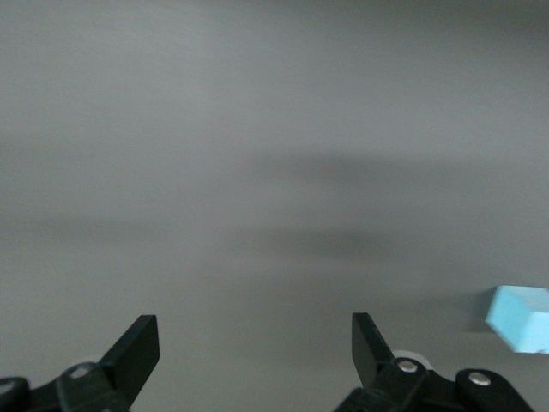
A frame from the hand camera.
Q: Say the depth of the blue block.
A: 404 mm.
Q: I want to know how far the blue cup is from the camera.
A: I don't see a blue cup.
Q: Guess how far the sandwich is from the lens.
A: This photo doesn't show any sandwich.
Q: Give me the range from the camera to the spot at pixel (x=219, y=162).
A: 377 mm.
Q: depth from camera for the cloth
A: I can't tell, because I don't see any cloth.
